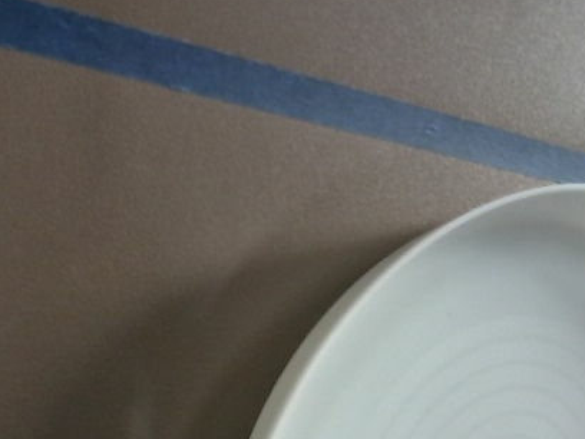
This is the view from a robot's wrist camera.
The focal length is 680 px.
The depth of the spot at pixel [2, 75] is 0.142 m.
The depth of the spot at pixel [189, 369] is 0.164 m.
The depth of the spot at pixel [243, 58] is 0.169 m.
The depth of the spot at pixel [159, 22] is 0.159 m.
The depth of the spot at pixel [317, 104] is 0.179 m.
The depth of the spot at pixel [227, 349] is 0.169 m.
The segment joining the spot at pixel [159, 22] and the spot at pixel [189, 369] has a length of 0.083 m.
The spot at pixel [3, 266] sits 0.142 m from the camera.
